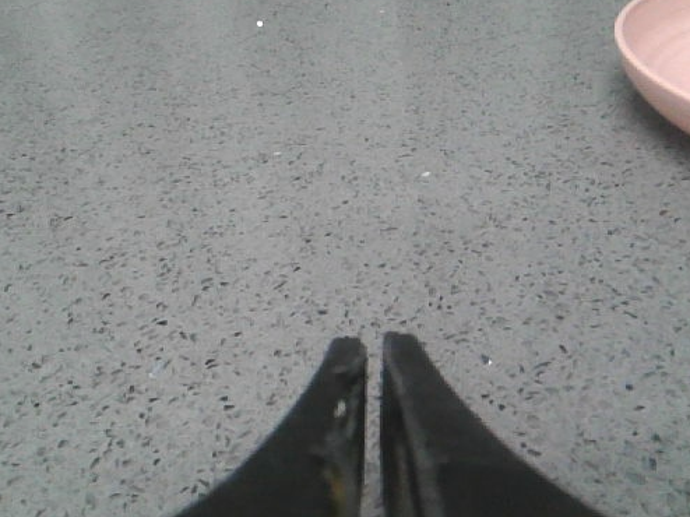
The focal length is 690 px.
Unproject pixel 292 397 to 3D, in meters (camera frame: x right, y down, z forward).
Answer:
(-0.013, 0.035, 0.178)

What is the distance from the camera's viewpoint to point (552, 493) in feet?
0.221

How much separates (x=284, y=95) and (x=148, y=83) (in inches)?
2.97

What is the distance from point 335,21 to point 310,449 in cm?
37.2

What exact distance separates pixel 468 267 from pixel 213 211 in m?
0.096

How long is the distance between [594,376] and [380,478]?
0.085 metres

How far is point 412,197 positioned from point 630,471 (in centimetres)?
12.3

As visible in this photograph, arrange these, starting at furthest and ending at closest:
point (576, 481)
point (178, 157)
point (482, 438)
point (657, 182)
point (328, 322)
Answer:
point (178, 157) > point (657, 182) > point (328, 322) > point (576, 481) > point (482, 438)

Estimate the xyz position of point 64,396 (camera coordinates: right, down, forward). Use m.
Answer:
(-0.072, 0.035, 0.184)

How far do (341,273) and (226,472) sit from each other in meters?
0.074

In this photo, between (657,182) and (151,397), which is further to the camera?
(657,182)

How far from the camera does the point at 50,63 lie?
0.386 metres

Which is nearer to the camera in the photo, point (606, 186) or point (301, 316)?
point (301, 316)

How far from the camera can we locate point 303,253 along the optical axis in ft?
0.741

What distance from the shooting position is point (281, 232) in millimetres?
236

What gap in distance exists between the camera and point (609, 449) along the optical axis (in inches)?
6.21

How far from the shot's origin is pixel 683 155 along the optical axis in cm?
25.4

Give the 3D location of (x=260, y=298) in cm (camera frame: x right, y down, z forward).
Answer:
(-2.5, 1.2, 20.9)

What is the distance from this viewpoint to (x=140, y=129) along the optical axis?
0.309 m

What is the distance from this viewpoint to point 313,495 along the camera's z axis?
2.65 inches

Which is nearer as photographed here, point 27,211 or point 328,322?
point 328,322

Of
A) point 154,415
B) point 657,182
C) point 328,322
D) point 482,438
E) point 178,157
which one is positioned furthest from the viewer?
point 178,157

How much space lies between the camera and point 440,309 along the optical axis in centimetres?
19.9
